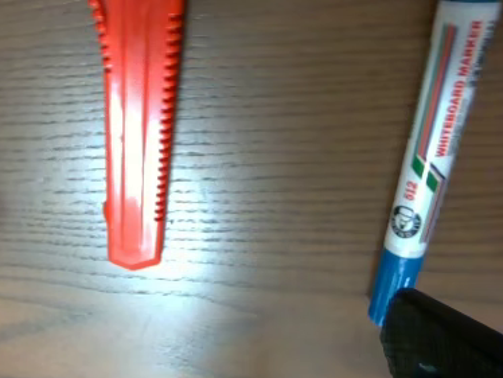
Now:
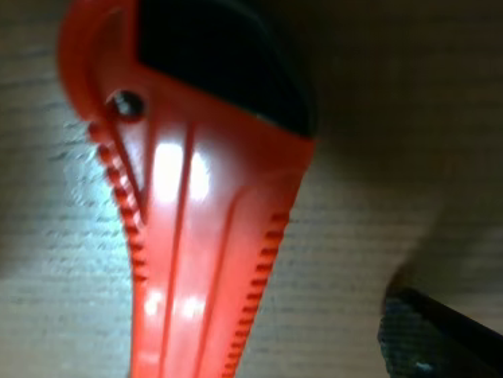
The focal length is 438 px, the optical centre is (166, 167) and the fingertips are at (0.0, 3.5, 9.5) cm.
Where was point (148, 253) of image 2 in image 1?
[110, 51]
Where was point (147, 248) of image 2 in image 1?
[110, 47]
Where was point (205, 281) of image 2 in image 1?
[140, 66]
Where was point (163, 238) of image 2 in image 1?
[117, 39]
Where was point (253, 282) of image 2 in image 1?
[167, 67]
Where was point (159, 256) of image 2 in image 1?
[116, 51]
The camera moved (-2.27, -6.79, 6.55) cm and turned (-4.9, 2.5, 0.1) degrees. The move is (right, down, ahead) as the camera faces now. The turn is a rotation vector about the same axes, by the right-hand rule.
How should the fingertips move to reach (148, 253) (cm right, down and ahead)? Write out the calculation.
Same point in image 1: (110, 51)
Lens distortion: small
With the camera's turn undone = (110, 51) rotated by (4.9, -2.5, -0.1) degrees = (88, 9)
Parallax in y = 9 - 253 = -244 px
Pixels from centre = 9 - 167 = -158 px
Depth = (focal length * move down - pixels from centre * move ahead) / parallax = (438 * (-6.79) - (-158) * 6.55) / (-244) = (-2974.02 - (-1034.9)) / (-244) = -1939.12 / (-244) = 7.9 cm
Right of the camera = (x - centre x) * depth / focal length = (148 - 166) * 7.9 / 438 = -0.3 cm
Down from the camera = (y - centre y) * depth / focal length = (253 - 167) * 7.9 / 438 = 1.6 cm
Offset = (right, down, depth) - fingertips = (-0.3, 1.6, 7.9) - (0.0, 3.5, 9.5) = (-0.3, -1.9, -1.6) cm
Is that point where the fingertips would close? no
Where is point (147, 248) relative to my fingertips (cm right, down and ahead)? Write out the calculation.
Same point in image 1: (110, 47)
Lens distortion: small
With the camera's turn undone = (110, 47) rotated by (4.9, -2.5, -0.1) degrees = (88, 5)
Parallax in y = 5 - 248 = -243 px
Pixels from centre = 5 - 167 = -162 px
Depth = (focal length * move down - pixels from centre * move ahead) / parallax = (438 * (-6.79) - (-162) * 6.55) / (-243) = (-2974.02 - (-1061.1)) / (-243) = -1912.92 / (-243) = 7.9 cm
Right of the camera = (x - centre x) * depth / focal length = (147 - 166) * 7.9 / 438 = -0.3 cm
Down from the camera = (y - centre y) * depth / focal length = (248 - 167) * 7.9 / 438 = 1.5 cm
Offset = (right, down, depth) - fingertips = (-0.3, 1.5, 7.9) - (0.0, 3.5, 9.5) = (-0.3, -2.0, -1.6) cm
Is that point where the fingertips would close? no
